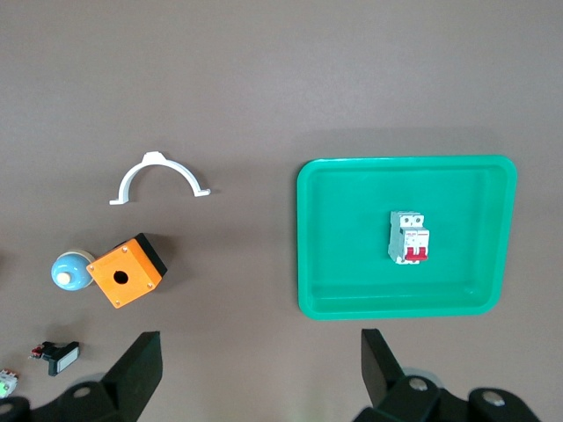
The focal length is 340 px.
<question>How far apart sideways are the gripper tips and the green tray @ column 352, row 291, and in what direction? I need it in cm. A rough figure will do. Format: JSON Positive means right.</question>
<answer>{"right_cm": 13}</answer>
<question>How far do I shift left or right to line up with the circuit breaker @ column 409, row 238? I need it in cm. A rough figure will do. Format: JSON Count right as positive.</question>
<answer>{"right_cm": 19}</answer>
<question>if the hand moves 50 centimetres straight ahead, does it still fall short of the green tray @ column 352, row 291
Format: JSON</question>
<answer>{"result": false}</answer>
